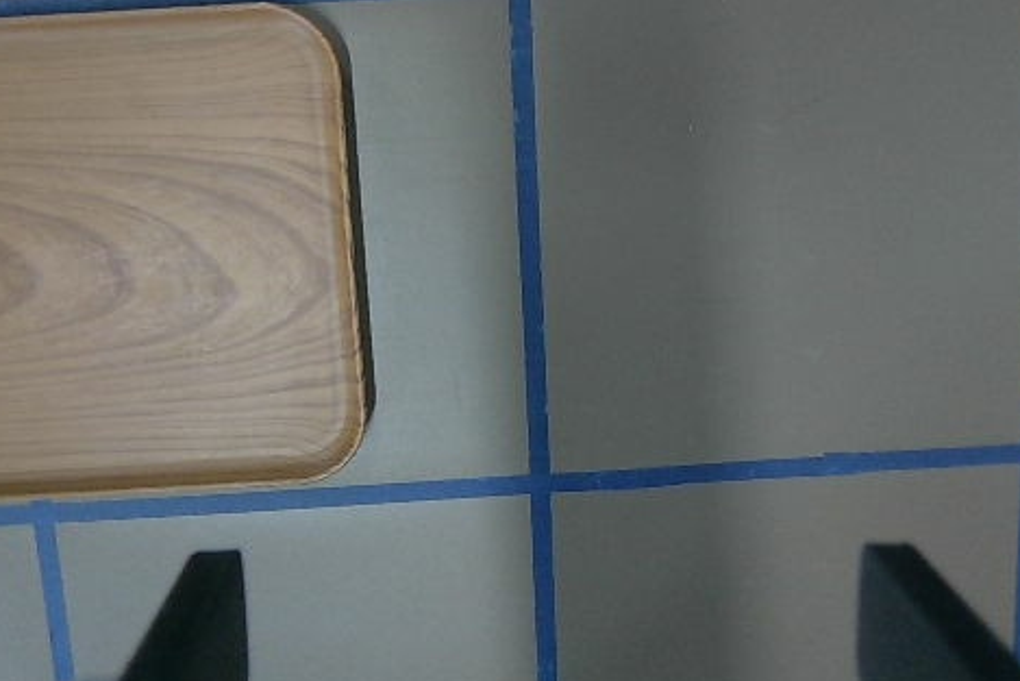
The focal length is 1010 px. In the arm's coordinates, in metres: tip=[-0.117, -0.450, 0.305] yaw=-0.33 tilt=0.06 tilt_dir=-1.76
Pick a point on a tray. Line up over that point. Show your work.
Tray: at (51, 251)
Going straight down, the gripper lands at: (488, 222)
Error right in the image ~ -0.200 m
Error up in the image ~ -0.011 m
Image right, in the arm's axes = (cos(yaw), sin(yaw)) = (cos(-0.33), sin(-0.33)) = (0.946, -0.324)
Image up, in the arm's axes = (-sin(yaw), cos(yaw)) = (0.324, 0.946)
Move = error right * image right + error up * image up = -0.200 * (0.946, -0.324) + (-0.011) * (0.324, 0.946) = (-0.193, 0.054) m
Goal = tip + move = (-0.117, -0.450) + (-0.193, 0.054) = (-0.310, -0.396) m
Distance to move = sqrt((-0.193)**2 + 0.054**2) = 0.200 m
Lined up to begin with (within 0.02 m)? 0.200 >= 0.02, so no
